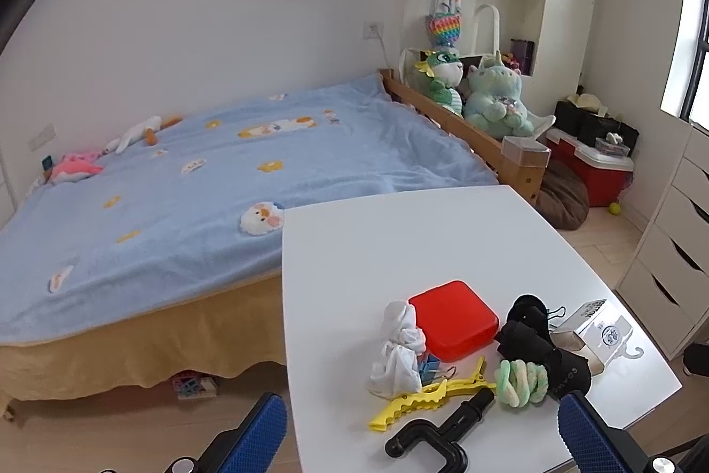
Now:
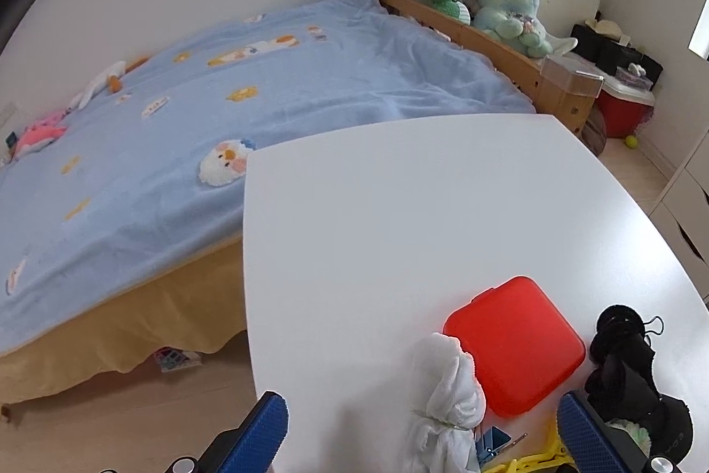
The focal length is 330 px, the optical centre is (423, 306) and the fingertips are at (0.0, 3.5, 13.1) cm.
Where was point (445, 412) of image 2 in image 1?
[396, 332]
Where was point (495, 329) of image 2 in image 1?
[435, 307]
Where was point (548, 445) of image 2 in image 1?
[470, 374]
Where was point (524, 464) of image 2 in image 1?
[453, 383]
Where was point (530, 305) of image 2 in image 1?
[461, 295]
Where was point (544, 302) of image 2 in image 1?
[471, 294]
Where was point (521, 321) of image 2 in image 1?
[453, 303]
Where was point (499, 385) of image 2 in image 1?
[435, 337]
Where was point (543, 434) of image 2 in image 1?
[468, 369]
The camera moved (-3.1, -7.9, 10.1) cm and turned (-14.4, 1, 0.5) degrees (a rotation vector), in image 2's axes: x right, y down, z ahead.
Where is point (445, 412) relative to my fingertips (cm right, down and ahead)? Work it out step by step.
In image 1: (396, 332)
Lens distortion: small
With the camera's turn undone = (396, 332) rotated by (14.4, -1, -0.5) degrees = (390, 249)
Shift in y = 249 - 412 = -163 px
Pixels from centre = 249 - 306 = -57 px
Depth = (focal length * move down - pixels from centre * move ahead) / shift = (330 * (-7.9) - (-57) * 10.1) / (-163) = (-2607 - (-575.7)) / (-163) = -2031.3 / (-163) = 12.5 cm
Right of the camera ~ 0.9 cm
Down from the camera ~ 4.2 cm
Offset = (right, down, depth) - fingertips = (0.9, 4.2, 12.5) - (0.0, 3.5, 13.1) = (0.9, 0.7, -0.6) cm
Is that point where the fingertips would close? yes
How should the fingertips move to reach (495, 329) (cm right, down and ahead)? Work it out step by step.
In image 1: (435, 307)
Lens distortion: small
With the camera's turn undone = (435, 307) rotated by (14.4, -1, -0.5) degrees = (429, 222)
Shift in y = 222 - 329 = -107 px
Pixels from centre = 222 - 306 = -84 px
Depth = (focal length * move down - pixels from centre * move ahead) / shift = (330 * (-7.9) - (-84) * 10.1) / (-107) = (-2607 - (-848.4)) / (-107) = -1758.6 / (-107) = 16.4 cm
Right of the camera = (x - centre x) * depth / focal length = (495 - 423) * 16.4 / 330 = 3.6 cm
Down from the camera = (y - centre y) * depth / focal length = (329 - 306) * 16.4 / 330 = 1.1 cm
Offset = (right, down, depth) - fingertips = (3.6, 1.1, 16.4) - (0.0, 3.5, 13.1) = (3.6, -2.4, 3.3) cm
Is that point where the fingertips would close? no
